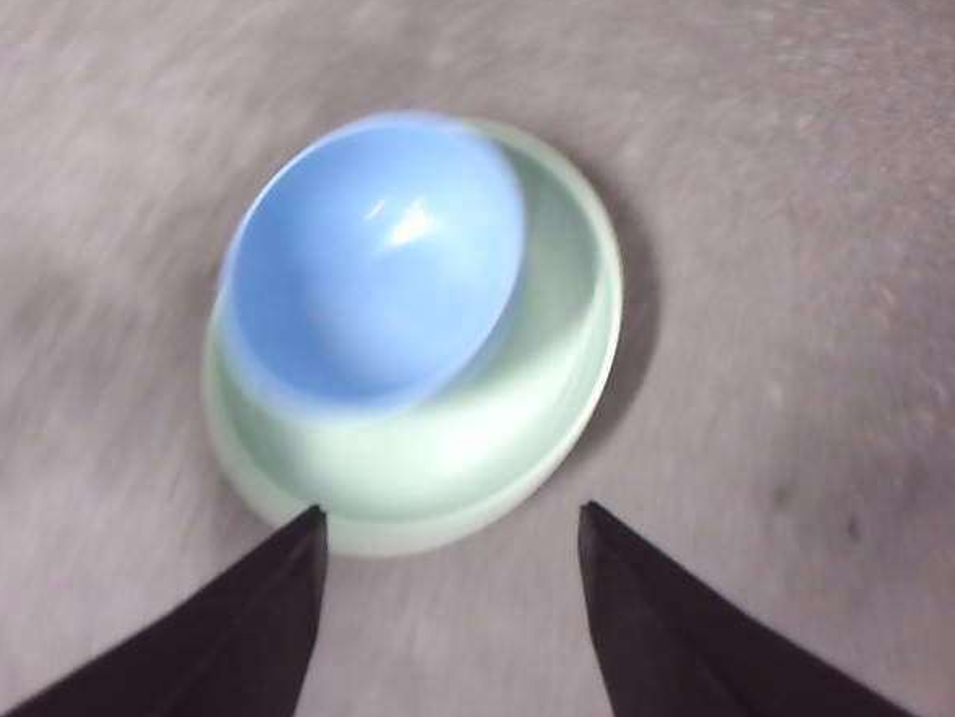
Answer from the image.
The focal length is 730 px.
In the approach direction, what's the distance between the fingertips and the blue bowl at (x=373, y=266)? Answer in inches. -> Approx. 9.3 inches.
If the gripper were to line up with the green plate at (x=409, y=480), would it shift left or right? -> Left.
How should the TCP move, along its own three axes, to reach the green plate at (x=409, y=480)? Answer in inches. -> Left 0.7 inches; down 3.7 inches; forward 6.7 inches.
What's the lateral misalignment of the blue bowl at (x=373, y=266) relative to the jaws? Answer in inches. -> Left 1.4 inches.
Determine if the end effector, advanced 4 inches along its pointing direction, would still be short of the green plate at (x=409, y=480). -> Yes.
